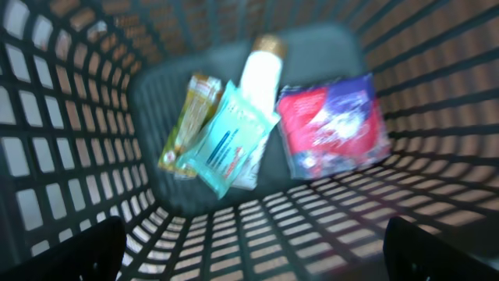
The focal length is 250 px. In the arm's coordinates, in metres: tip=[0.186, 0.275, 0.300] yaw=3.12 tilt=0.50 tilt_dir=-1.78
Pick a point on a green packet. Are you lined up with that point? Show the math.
Green packet: at (226, 141)
Where the gripper would land: (230, 173)
Error right in the image ~ -0.007 m
Error up in the image ~ 0.041 m
Image right, in the arm's axes = (cos(yaw), sin(yaw)) = (cos(3.12), sin(3.12)) = (-1.000, 0.022)
Image up, in the arm's axes = (-sin(yaw), cos(yaw)) = (-0.022, -1.000)
Move = error right * image right + error up * image up = -0.007 * (-1.000, 0.022) + 0.041 * (-0.022, -1.000) = (0.006, -0.041) m
Goal = tip + move = (0.186, 0.275) + (0.006, -0.041) = (0.192, 0.234) m
Distance to move = sqrt(0.006**2 + (-0.041)**2) = 0.041 m
Lined up (within 0.02 m)? 0.041 >= 0.02, so no
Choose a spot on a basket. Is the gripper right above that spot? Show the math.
Basket: at (101, 58)
Where the gripper would land: (230, 173)
Error right in the image ~ -0.146 m
Error up in the image ~ 0.130 m
Image right, in the arm's axes = (cos(yaw), sin(yaw)) = (cos(3.12), sin(3.12)) = (-1.000, 0.022)
Image up, in the arm's axes = (-sin(yaw), cos(yaw)) = (-0.022, -1.000)
Move = error right * image right + error up * image up = -0.146 * (-1.000, 0.022) + 0.130 * (-0.022, -1.000) = (0.143, -0.133) m
Goal = tip + move = (0.186, 0.275) + (0.143, -0.133) = (0.329, 0.142) m
Distance to move = sqrt(0.143**2 + (-0.133)**2) = 0.195 m
Lined up (within 0.02 m)? 0.195 >= 0.02, so no
